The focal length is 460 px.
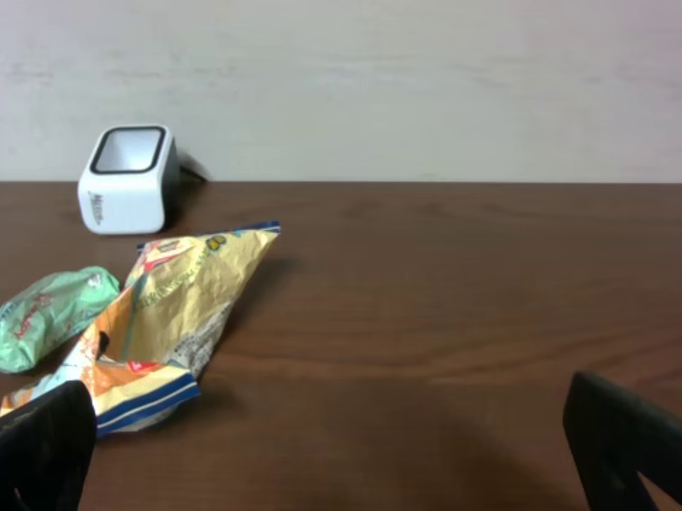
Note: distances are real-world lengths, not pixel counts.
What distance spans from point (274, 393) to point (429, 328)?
13.0 centimetres

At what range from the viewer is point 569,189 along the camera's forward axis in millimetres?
577

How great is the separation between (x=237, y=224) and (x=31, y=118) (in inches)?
13.00

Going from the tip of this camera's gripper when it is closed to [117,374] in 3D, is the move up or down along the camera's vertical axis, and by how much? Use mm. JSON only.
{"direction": "down", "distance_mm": 29}

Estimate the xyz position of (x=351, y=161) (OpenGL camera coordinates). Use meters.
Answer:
(0.013, 0.123, -0.600)

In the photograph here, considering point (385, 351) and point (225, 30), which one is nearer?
point (385, 351)

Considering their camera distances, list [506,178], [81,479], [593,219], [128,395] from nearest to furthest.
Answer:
[81,479] < [128,395] < [593,219] < [506,178]

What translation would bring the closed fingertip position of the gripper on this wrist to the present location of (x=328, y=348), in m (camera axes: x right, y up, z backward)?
(-0.005, -0.034, -0.248)

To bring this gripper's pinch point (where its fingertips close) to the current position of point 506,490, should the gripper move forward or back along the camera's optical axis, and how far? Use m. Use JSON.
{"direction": "forward", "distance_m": 0.155}

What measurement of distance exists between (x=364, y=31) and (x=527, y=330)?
1.210ft

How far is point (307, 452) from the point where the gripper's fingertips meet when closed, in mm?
193

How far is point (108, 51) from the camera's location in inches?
21.06

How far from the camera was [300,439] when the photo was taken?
27.7cm

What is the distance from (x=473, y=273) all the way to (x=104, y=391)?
31.4 centimetres

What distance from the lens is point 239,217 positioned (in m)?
0.52

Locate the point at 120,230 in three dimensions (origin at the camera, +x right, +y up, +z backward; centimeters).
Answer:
(-23.8, 2.7, -48.5)

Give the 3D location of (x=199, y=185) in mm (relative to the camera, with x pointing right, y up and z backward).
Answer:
(-187, 93, -601)

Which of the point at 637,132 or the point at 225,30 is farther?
the point at 637,132

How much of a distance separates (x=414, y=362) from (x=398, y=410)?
1.75 inches

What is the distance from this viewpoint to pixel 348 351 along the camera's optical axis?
33.9 cm

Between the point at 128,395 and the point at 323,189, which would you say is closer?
the point at 128,395

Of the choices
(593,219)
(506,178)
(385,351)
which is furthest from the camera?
(506,178)

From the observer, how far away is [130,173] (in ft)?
1.54

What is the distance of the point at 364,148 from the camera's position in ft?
1.94

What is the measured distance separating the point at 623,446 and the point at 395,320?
29.1cm

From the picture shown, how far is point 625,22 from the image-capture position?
512 mm

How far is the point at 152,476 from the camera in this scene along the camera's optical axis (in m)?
0.26
